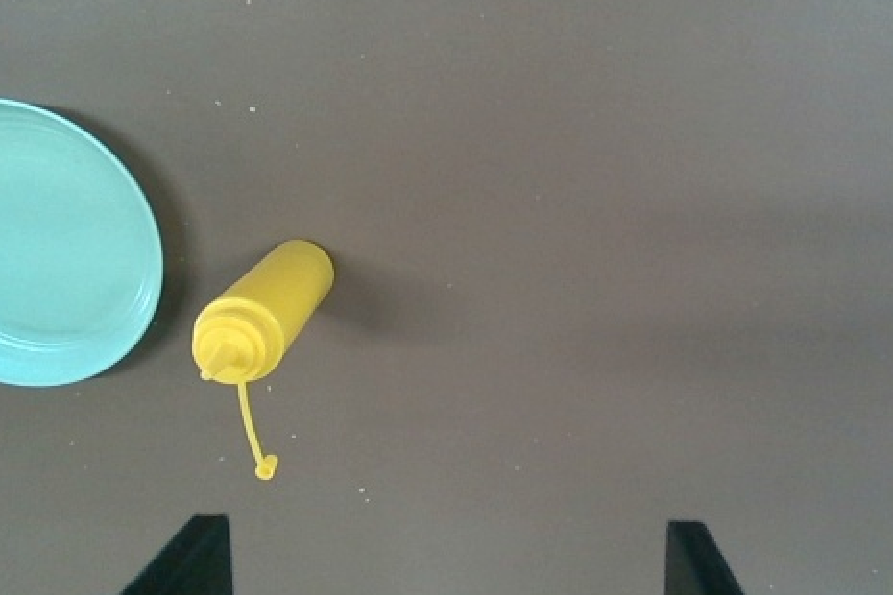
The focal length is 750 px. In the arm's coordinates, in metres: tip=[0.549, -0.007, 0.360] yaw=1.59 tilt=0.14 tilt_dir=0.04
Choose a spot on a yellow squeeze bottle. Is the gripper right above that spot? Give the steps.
Yellow squeeze bottle: at (250, 325)
Going straight down, the gripper lands at: (480, 221)
Offset right in the picture ≈ -0.116 m
Offset up in the picture ≈ -0.024 m
Picture right, in the arm's axes = (cos(yaw), sin(yaw)) = (cos(1.59), sin(1.59)) = (-0.019, 1.000)
Picture up, in the arm's axes = (-sin(yaw), cos(yaw)) = (-1.000, -0.019)
Move = offset right · picture right + offset up · picture up = -0.116 · (-0.019, 1.000) + (-0.024) · (-1.000, -0.019) = (0.026, -0.116) m
Goal = tip + move = (0.549, -0.007) + (0.026, -0.116) = (0.575, -0.123) m
Distance to move = √(0.026² + (-0.116)²) = 0.119 m
Lined up (within 0.02 m)? 0.119 ≥ 0.02, so no
